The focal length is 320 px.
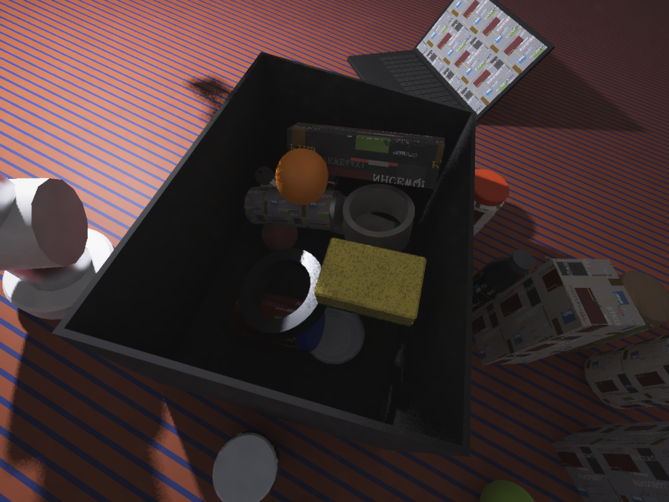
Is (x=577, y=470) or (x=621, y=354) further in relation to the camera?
(x=621, y=354)

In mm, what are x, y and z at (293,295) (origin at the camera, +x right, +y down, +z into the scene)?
(-64, 69, 490)

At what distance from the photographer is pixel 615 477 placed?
1.176 feet

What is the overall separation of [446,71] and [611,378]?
0.759 meters

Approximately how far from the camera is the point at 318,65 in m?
0.823

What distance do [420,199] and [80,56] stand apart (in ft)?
2.670

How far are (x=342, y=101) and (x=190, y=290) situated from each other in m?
0.334

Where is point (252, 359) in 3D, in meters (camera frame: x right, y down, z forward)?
(-0.112, 0.148, 0.435)

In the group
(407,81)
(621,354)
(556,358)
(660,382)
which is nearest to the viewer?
(660,382)

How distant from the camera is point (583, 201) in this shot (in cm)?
69.3

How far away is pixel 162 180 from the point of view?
572 millimetres

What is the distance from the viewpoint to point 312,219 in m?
0.412

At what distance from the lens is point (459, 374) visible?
0.253m

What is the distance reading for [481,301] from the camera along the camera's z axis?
1.598 ft

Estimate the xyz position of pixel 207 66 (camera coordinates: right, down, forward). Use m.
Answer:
(-0.301, -0.439, 0.760)

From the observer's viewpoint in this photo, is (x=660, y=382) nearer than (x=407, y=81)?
Yes

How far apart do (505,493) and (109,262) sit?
0.464 metres

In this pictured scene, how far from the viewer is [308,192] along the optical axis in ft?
1.190

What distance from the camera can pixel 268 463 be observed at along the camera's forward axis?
0.303m

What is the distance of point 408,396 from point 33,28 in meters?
1.113

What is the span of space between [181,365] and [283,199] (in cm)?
25.0

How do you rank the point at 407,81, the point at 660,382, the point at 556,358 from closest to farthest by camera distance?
1. the point at 660,382
2. the point at 556,358
3. the point at 407,81
